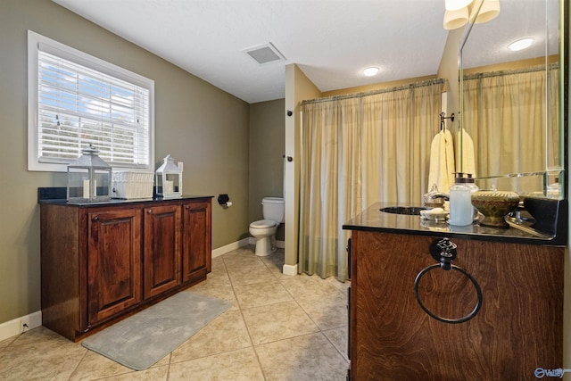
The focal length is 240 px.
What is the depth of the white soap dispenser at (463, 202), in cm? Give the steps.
Endpoints: (466, 173), (459, 226)
Physical size ≈ 20.1 cm
Apparent size = √((466 - 459)² + (226 - 173)²) = 53 px
Depth = focal length × physical size / apparent size = 240 × 20.1 / 53 = 91.0 cm
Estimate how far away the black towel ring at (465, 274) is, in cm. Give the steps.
Endpoints: (413, 293), (482, 293)
Physical size ≈ 21.7 cm
Apparent size = 482 - 413 = 69 px
Depth = focal length × physical size / apparent size = 240 × 21.7 / 69 = 75.5 cm
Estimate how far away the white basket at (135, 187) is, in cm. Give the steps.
Endpoints: (111, 185), (153, 185)
Physical size ≈ 35.4 cm
Apparent size = 153 - 111 = 42 px
Depth = focal length × physical size / apparent size = 240 × 35.4 / 42 = 202.3 cm
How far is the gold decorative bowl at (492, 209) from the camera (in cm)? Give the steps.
Endpoints: (471, 202), (519, 202)
Physical size ≈ 17.7 cm
Apparent size = 519 - 471 = 48 px
Depth = focal length × physical size / apparent size = 240 × 17.7 / 48 = 88.5 cm
